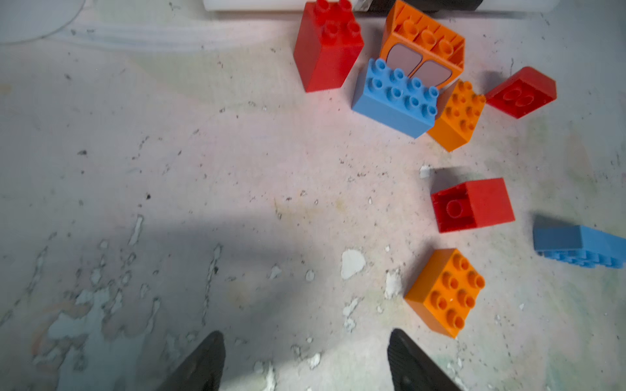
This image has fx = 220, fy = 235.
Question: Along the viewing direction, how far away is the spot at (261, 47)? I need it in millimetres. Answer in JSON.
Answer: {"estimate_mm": 167}

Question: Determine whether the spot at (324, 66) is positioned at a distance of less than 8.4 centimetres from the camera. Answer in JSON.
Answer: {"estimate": false}

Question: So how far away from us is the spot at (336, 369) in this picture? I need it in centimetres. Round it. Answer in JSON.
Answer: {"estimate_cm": 14}

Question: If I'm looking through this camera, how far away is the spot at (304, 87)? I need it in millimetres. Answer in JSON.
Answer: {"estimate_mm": 170}

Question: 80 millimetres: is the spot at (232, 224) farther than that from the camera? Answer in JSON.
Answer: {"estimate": true}

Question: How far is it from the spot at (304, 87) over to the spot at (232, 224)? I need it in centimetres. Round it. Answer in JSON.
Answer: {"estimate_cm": 11}

